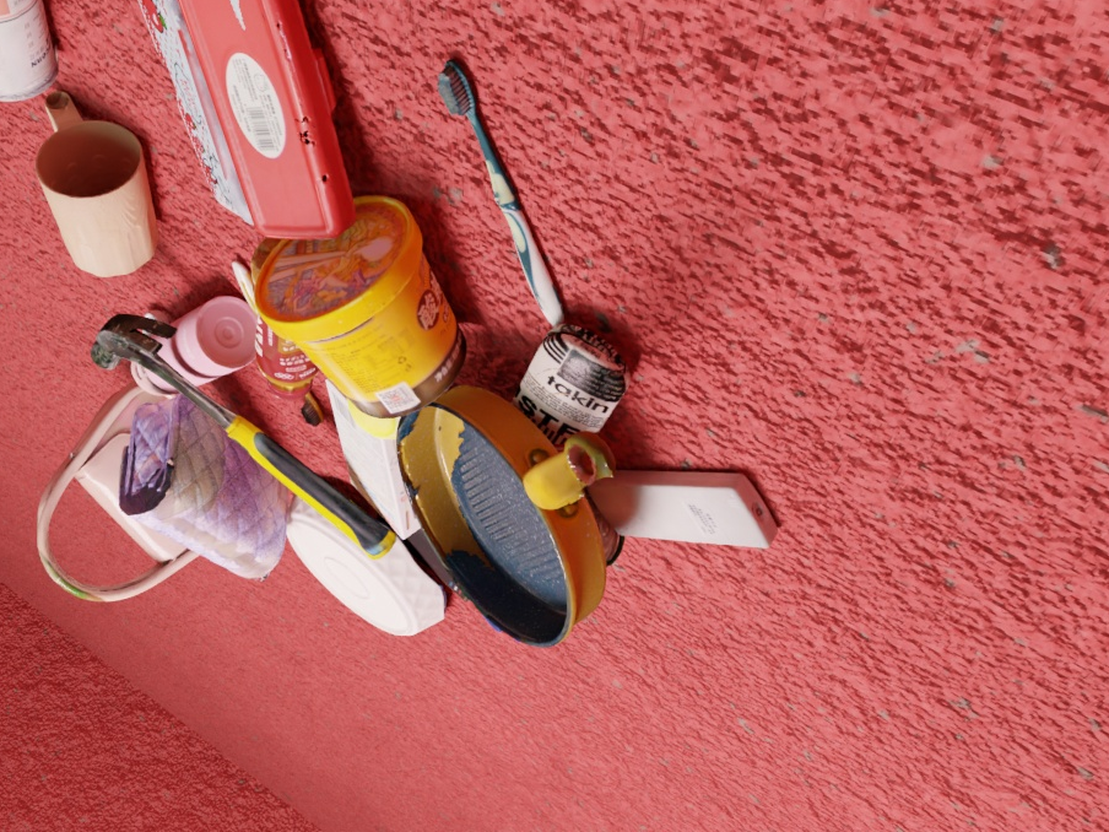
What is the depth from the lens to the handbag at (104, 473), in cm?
121.3
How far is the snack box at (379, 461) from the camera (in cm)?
98.2
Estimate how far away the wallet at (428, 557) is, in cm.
108.7
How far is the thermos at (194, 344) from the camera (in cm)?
105.5
